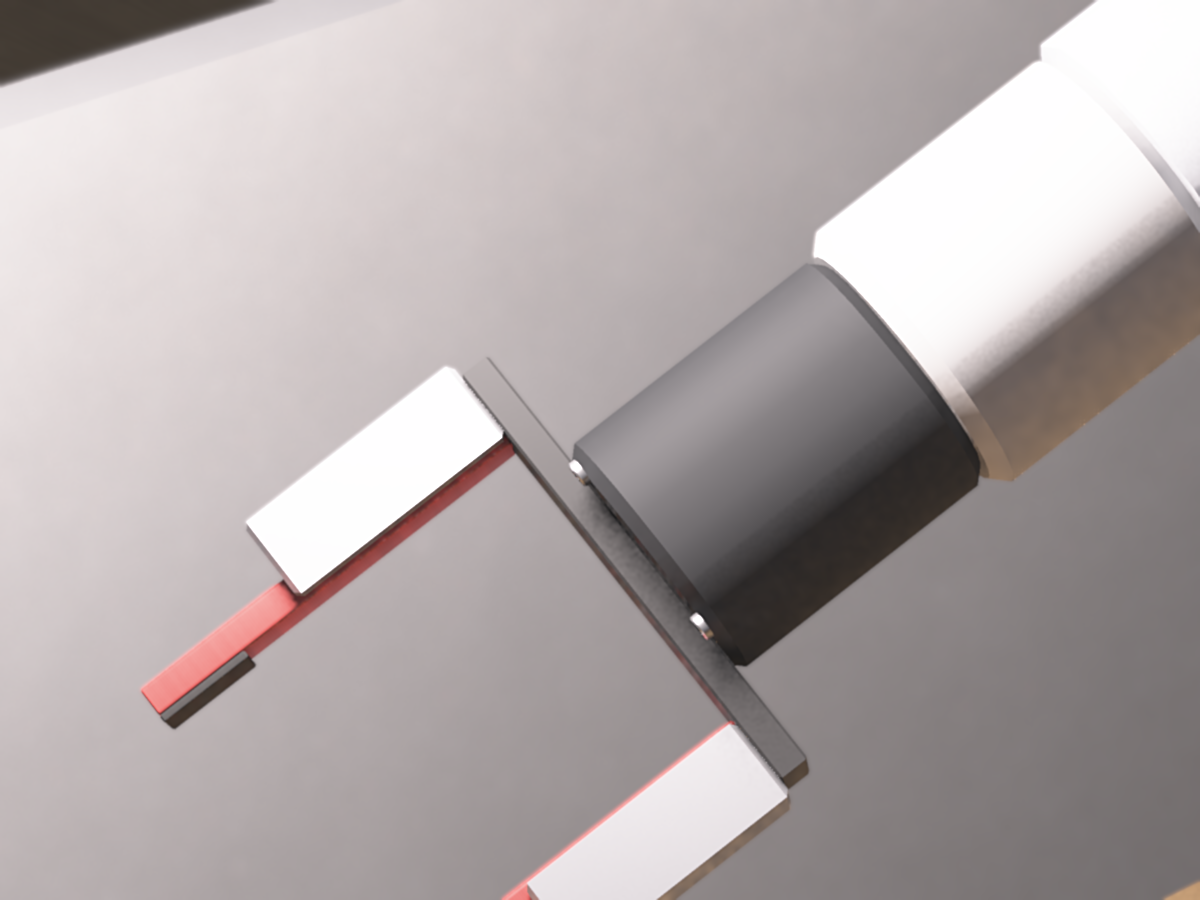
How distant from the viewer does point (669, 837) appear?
32.32 inches

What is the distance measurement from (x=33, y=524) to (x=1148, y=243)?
0.402 meters

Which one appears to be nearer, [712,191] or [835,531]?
[835,531]

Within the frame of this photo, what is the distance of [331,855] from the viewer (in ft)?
4.107

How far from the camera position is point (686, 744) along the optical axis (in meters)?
1.324

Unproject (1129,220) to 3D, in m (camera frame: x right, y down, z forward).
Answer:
(0.090, -0.039, 0.819)

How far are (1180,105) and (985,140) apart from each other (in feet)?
0.113

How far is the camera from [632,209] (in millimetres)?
1236

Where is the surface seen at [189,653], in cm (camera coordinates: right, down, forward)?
(-7.1, 3.5, 83.7)

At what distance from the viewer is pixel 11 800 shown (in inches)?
46.22

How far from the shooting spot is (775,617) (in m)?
0.826

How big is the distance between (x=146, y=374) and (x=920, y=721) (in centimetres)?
32.3

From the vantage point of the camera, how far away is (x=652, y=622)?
838 mm

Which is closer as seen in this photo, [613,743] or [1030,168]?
[1030,168]

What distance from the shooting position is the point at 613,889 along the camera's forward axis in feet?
2.690

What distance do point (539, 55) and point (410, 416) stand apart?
369 millimetres

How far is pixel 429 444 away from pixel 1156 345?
0.417 ft

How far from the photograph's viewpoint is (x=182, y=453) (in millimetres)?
1168

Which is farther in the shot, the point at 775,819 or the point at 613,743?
the point at 613,743

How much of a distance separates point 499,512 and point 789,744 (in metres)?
0.429

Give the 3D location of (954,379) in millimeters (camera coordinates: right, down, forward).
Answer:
(60, -12, 817)
